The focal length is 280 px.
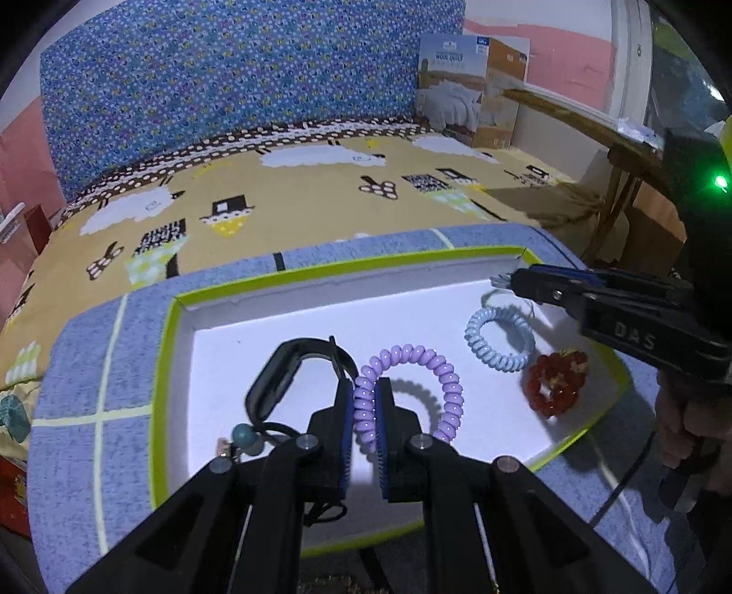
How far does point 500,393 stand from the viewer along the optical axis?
15.4 centimetres

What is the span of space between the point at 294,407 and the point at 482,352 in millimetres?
120

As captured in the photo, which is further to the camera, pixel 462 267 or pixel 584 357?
pixel 462 267

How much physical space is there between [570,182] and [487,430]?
113.1 centimetres

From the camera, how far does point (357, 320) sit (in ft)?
0.622

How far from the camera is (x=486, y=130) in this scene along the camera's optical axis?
89.8 centimetres

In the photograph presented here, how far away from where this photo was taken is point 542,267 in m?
0.161

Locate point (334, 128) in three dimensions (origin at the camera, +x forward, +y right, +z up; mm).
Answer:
(938, -111, 734)

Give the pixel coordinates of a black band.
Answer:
(284, 379)

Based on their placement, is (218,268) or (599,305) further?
(218,268)

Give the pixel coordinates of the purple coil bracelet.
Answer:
(412, 388)

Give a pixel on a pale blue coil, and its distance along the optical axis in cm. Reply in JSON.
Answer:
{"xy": [500, 338], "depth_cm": 18.2}

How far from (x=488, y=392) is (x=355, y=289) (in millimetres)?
112

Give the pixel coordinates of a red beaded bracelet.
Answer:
[556, 383]

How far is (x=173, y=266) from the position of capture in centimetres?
32.2

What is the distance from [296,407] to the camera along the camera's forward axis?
145 mm

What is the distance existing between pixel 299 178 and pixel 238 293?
1.604 ft

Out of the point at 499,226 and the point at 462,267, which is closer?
the point at 462,267

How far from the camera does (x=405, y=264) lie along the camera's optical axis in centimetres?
19.5

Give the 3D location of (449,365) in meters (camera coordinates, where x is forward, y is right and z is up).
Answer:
(0.124, 0.041, -0.024)

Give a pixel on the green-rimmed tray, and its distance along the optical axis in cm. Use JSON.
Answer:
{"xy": [165, 356], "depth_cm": 12.9}

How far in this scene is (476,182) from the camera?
0.609 metres
